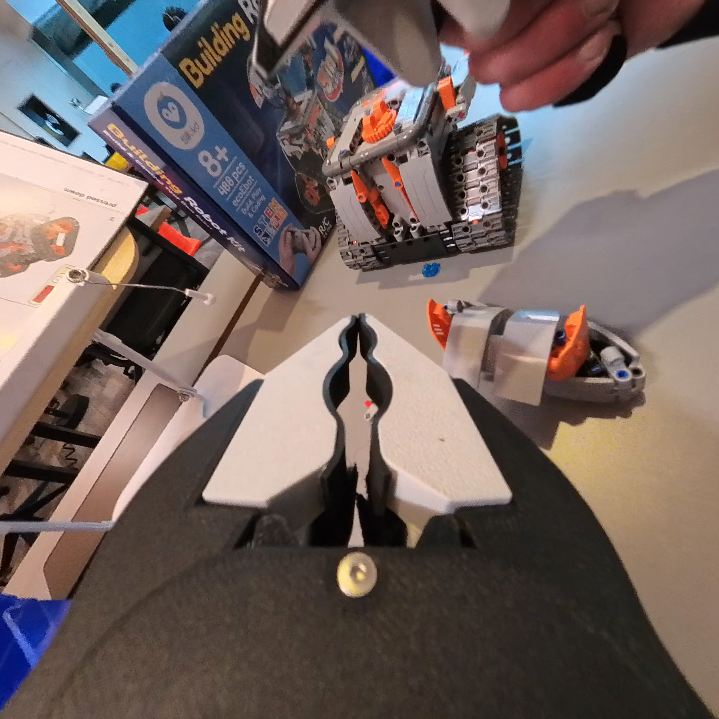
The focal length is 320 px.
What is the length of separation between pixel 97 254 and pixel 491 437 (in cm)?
31.7

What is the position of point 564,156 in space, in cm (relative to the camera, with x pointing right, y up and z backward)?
(18.1, 17.8, -27.7)

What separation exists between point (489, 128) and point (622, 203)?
11.1 centimetres

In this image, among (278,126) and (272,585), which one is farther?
(278,126)

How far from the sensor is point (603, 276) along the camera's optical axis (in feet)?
0.70

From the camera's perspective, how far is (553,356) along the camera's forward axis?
6.49 inches

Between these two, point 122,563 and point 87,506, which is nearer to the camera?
point 122,563

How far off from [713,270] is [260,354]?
1.238 feet

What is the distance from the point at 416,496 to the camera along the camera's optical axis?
67 millimetres

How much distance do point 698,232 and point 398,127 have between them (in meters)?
0.20

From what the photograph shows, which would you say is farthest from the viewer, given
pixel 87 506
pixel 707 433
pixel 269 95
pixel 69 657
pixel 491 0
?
pixel 87 506

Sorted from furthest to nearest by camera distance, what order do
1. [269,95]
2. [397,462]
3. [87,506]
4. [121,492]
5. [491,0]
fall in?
[87,506] > [121,492] > [269,95] > [491,0] > [397,462]

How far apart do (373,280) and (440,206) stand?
0.374 feet

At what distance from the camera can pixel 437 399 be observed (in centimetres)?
8.8

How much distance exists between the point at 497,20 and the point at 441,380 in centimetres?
11.4

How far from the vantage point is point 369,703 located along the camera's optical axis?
0.04 meters

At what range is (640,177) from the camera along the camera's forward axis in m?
0.23

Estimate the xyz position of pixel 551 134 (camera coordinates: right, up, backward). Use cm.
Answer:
(18.1, 21.2, -29.7)

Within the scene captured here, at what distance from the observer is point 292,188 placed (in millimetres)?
360

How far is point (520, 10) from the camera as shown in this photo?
117 mm

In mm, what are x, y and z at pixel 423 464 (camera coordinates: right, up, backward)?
(14, -23, -71)

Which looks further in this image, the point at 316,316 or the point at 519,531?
the point at 316,316

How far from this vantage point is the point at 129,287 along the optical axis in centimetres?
125.0
